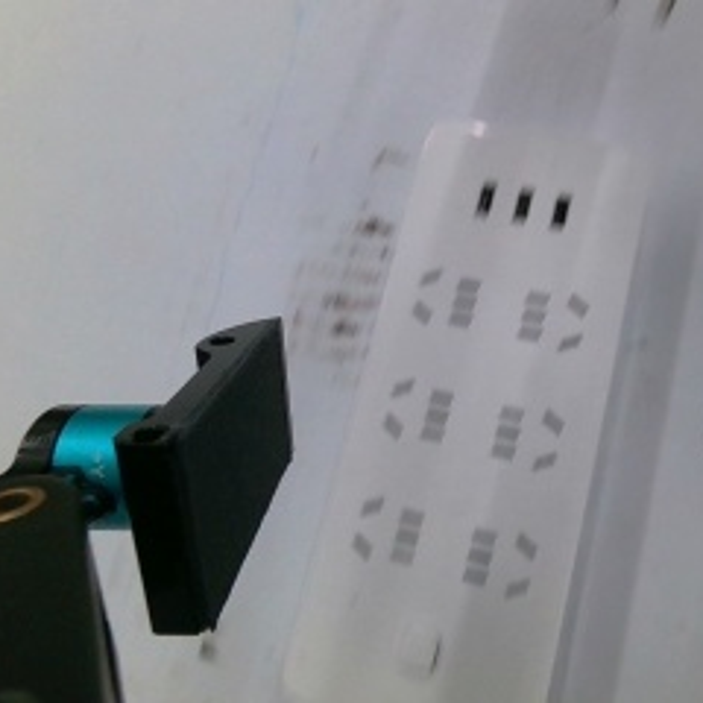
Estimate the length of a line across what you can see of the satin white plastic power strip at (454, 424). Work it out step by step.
True size ≈ 8.4 cm
Endpoints: (359, 403), (596, 456)
Size in the image = √((596 − 359)² + (456 − 403)²) = 243 px
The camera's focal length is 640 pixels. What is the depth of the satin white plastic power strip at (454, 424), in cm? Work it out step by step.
Distance from the camera = focal length × true size / size in the image = 640 × 8.4 / 243 = 22.1 cm
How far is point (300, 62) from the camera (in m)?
0.295
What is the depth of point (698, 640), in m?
0.221
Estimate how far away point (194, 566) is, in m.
0.073
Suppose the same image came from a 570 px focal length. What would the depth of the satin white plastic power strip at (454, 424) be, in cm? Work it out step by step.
Distance from the camera = focal length × true size / size in the image = 570 × 8.4 / 243 = 19.7 cm
